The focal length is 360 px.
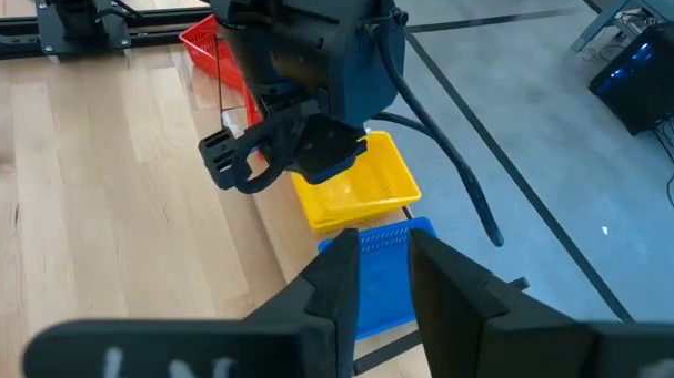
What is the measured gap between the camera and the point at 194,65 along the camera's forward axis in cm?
65.2

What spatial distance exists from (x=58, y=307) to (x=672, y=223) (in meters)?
2.704

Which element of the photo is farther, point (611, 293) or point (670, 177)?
point (670, 177)

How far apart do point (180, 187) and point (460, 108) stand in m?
1.872

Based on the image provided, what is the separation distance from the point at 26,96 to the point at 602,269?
2.173 metres

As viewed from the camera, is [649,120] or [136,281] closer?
[136,281]

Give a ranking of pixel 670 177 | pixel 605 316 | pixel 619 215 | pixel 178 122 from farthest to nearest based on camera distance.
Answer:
pixel 670 177, pixel 619 215, pixel 605 316, pixel 178 122

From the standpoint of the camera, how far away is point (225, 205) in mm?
530

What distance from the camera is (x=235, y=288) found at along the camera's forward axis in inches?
18.67

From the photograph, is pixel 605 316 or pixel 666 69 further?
pixel 666 69

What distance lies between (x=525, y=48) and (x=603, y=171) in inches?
41.67

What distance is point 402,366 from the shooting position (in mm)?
456

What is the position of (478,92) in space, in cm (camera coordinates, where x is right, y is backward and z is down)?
(86.4, -217.7, -59.2)

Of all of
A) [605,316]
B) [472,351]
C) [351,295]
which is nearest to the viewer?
[472,351]

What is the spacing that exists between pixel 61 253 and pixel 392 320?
0.419m

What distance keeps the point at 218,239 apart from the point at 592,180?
2218 millimetres

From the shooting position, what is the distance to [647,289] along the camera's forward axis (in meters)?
1.706

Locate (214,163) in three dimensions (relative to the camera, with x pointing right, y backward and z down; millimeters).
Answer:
(-102, -303, -21)

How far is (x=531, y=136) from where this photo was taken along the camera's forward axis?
2.077 metres

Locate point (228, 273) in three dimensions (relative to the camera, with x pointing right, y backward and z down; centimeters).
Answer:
(-14.5, -48.2, 11.3)

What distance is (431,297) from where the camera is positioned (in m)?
0.083

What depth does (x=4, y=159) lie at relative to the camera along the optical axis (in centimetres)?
49.6

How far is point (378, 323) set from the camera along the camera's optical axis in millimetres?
435
